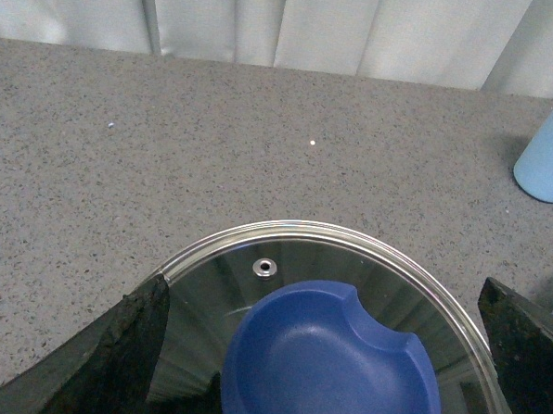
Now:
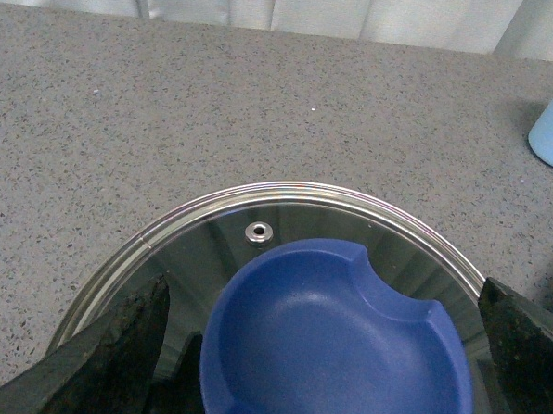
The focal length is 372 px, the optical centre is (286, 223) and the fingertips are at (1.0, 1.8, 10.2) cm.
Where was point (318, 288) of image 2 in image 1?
[316, 321]
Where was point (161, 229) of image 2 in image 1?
[178, 263]
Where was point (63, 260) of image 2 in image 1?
[80, 285]
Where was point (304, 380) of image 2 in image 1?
[304, 399]
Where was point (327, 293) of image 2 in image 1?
[323, 325]
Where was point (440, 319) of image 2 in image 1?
[416, 349]
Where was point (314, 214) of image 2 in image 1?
[312, 249]
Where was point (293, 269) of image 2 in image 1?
[295, 305]
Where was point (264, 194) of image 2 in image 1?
[268, 231]
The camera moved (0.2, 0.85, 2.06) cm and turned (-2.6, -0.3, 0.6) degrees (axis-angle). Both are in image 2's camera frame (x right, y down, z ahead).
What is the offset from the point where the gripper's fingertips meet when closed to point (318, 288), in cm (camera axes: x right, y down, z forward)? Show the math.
Same point in image 1: (316, 321)
Lens distortion: small
Corrected for the turn = (316, 321) rotated by (2.6, 0.3, -0.6) degrees = (319, 303)
Shift in y = 303 − 288 = 15 px
Pixels from centre = 303 − 223 = 80 px
Depth = (focal length × move down − pixels from centre × move ahead) ÷ shift = (372 × 0.85 − 80 × 2.06) ÷ 15 = (316.2 − 164.8) ÷ 15 = 151.4 ÷ 15 = 10.1 cm
Right of the camera = (x − centre x) × depth ÷ focal length = (318 − 286) × 10.1 ÷ 372 = 0.9 cm
Down from the camera = (y − centre y) × depth ÷ focal length = (288 − 223) × 10.1 ÷ 372 = 1.8 cm
From the fingertips = (right, down, depth) − fingertips = (0.9, 1.8, 10.1) − (1.0, 1.8, 10.2) = (-0.1, 0.0, -0.1) cm
Between the fingers? yes
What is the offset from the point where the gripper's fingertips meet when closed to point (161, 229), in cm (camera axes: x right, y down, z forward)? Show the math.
Same point in image 1: (178, 263)
Lens distortion: small
Corrected for the turn = (178, 263) rotated by (2.6, 0.3, -0.6) degrees = (181, 247)
Shift in x = 181 − 161 = 20 px
Pixels from centre = 181 − 286 = -105 px
Depth = (focal length × move right − pixels from centre × move ahead) ÷ shift = (372 × 0.2 − (-105) × 2.06) ÷ 20 = (74.4 − (-216.3)) ÷ 20 = 290.7 ÷ 20 = 14.5 cm
Right of the camera = (x − centre x) × depth ÷ focal length = (161 − 286) × 14.5 ÷ 372 = -4.9 cm
Down from the camera = (y − centre y) × depth ÷ focal length = (229 − 223) × 14.5 ÷ 372 = 0.2 cm
From the fingertips = (right, down, depth) − fingertips = (-4.9, 0.2, 14.5) − (1.0, 1.8, 10.2) = (-5.9, -1.6, 4.3) cm
Between the fingers? no
